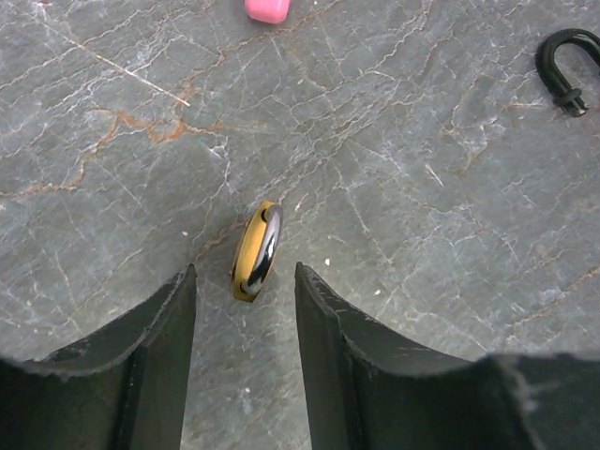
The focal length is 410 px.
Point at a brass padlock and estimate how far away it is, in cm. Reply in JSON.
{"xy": [258, 244], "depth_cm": 14.0}
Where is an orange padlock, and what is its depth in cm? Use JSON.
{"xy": [545, 63], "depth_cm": 19.6}
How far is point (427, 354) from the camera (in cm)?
7.4
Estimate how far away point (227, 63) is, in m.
0.184
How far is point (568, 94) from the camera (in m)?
0.190
